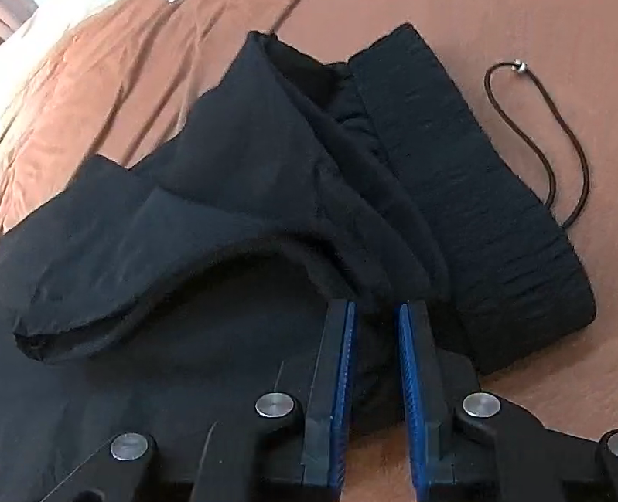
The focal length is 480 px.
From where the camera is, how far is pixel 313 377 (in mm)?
93

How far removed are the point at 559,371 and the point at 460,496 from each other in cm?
12.4

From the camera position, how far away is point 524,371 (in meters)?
0.179

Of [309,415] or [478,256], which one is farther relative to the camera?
[478,256]

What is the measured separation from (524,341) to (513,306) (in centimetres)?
1.5

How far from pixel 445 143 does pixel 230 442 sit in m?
0.172

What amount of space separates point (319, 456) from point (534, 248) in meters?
0.127

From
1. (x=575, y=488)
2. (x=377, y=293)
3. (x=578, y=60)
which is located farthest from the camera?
(x=578, y=60)

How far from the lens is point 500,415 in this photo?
0.251ft

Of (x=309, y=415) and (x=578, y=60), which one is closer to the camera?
(x=309, y=415)

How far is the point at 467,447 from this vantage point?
0.075 meters

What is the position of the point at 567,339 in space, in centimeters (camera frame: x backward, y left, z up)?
(-17.4, -10.0, -3.7)

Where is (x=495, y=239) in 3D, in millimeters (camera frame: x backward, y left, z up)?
(-175, -69, 3)

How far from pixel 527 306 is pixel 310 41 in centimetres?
30.3

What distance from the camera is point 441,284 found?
16.6cm

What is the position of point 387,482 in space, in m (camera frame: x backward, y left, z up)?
(-0.184, -0.029, -0.095)

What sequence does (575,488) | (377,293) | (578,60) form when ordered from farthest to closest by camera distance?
(578,60) → (377,293) → (575,488)

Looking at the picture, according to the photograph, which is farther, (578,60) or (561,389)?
(578,60)

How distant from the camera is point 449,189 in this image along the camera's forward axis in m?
0.194

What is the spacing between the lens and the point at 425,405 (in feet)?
0.273

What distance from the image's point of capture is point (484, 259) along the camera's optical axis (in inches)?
6.80

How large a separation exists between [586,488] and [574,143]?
7.72 inches

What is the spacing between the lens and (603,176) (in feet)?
0.647
